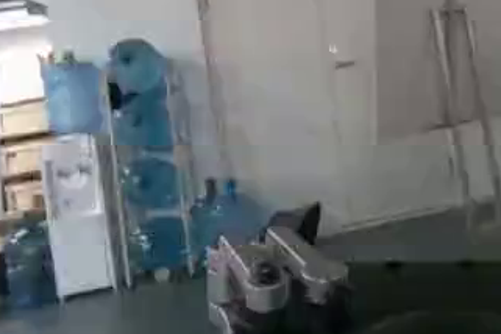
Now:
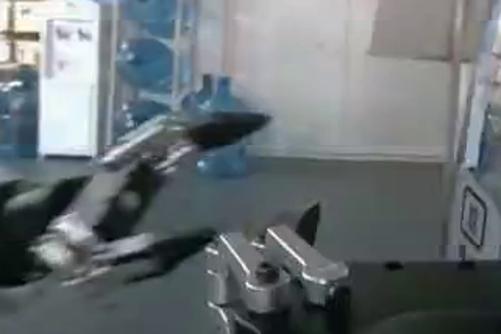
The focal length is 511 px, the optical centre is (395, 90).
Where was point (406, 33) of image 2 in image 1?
[407, 113]
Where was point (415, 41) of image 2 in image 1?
[417, 117]
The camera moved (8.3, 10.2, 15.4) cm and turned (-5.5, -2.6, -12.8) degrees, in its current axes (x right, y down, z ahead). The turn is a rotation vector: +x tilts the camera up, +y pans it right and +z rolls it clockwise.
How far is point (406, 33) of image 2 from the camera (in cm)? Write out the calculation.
In image 1: (407, 113)
Lens distortion: small
Without the rotation = (407, 113) rotated by (5.5, 2.6, 12.8) degrees = (430, 69)
Shift in y = 69 - 33 = 36 px
Pixels from centre = 69 - 90 = -21 px
Depth = (focal length * move down - pixels from centre * move ahead) / shift = (511 * 10.2 - (-21) * 15.4) / 36 = (5212.2 - (-323.4)) / 36 = 5535.6 / 36 = 153.8 cm
